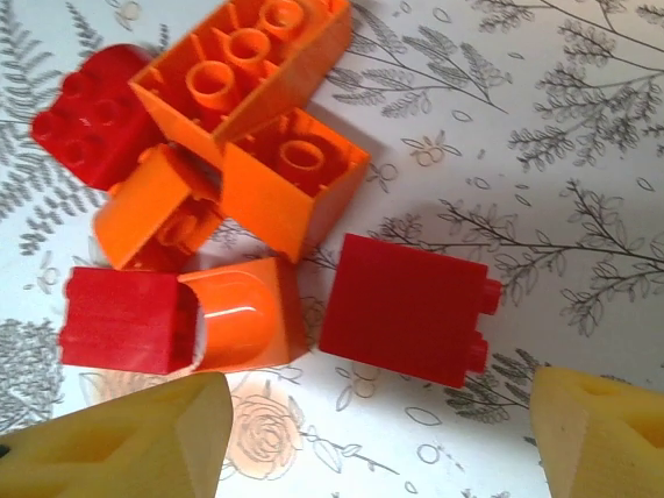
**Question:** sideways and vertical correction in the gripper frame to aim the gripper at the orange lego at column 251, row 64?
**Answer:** left: 3.7 cm / up: 5.6 cm

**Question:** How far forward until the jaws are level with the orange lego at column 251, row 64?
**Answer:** roughly 7.2 cm

